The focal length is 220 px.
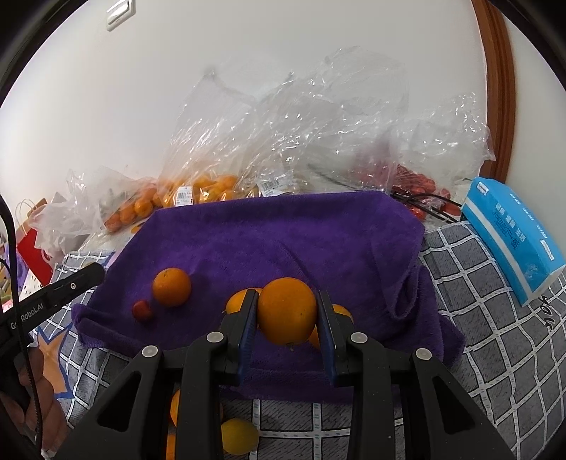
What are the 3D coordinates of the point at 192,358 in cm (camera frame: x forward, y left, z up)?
(6.3, 3.3, -4.1)

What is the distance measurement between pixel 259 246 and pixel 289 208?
0.199 feet

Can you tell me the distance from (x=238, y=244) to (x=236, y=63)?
1.045ft

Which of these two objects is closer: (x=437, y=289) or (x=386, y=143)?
(x=437, y=289)

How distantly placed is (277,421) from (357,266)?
15.2cm

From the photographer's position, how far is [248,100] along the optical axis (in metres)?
0.284

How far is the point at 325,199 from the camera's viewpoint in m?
0.254

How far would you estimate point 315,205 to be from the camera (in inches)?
10.14

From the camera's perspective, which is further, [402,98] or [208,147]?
[208,147]

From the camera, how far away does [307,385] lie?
0.346 ft

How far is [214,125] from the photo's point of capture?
30.0 centimetres

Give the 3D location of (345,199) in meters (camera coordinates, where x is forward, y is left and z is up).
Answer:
(0.249, -0.069, 0.049)

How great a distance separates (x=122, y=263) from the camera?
8.53 inches

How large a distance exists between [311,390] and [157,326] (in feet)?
0.511

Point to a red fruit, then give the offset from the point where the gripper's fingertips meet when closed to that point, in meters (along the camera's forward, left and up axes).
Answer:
(142,310), offset (0.041, 0.141, -0.030)

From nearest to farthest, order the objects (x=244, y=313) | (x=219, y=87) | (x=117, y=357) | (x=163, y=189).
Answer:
(x=244, y=313)
(x=117, y=357)
(x=219, y=87)
(x=163, y=189)

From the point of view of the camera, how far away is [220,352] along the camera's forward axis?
0.237ft

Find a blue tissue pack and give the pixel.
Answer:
(513, 226)

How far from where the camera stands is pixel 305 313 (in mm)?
99

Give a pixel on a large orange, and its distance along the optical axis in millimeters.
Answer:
[287,315], 97 millimeters
